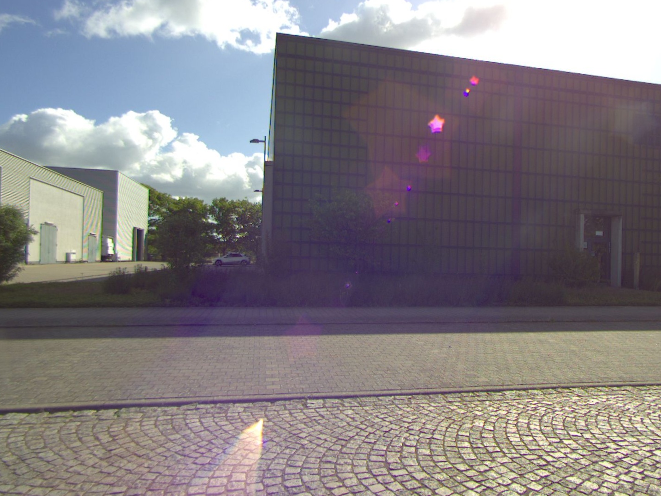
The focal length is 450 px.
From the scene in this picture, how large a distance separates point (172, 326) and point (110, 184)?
6379 cm

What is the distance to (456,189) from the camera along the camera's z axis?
2065 cm

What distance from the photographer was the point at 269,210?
1930 centimetres

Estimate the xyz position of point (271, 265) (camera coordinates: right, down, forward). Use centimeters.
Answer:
(-202, 59, 1602)

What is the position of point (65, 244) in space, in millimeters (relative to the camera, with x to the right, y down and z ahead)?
(-27524, -358, 49836)

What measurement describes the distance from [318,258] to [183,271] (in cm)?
676

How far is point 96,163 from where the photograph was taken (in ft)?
212

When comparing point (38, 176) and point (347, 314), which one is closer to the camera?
point (347, 314)

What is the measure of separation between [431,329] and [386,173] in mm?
12883

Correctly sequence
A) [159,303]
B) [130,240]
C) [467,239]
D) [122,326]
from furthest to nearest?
1. [130,240]
2. [467,239]
3. [159,303]
4. [122,326]

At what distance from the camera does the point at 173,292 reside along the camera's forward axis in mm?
12089

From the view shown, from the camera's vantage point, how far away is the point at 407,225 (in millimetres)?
20251

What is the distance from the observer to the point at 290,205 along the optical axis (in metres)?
19.4

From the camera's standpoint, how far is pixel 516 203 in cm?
2121

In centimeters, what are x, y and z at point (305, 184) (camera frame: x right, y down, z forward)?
(-103, -262, 1960)

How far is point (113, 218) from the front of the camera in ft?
214

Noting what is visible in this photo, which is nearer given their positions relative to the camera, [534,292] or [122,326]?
[122,326]

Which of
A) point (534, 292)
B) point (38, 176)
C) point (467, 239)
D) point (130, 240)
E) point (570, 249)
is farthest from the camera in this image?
point (130, 240)

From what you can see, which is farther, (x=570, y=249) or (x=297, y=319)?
(x=570, y=249)

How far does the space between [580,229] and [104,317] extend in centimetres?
2061

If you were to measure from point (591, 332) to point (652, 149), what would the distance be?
1959cm

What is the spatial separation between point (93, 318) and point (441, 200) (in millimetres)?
15476

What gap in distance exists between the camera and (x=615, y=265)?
21553 millimetres
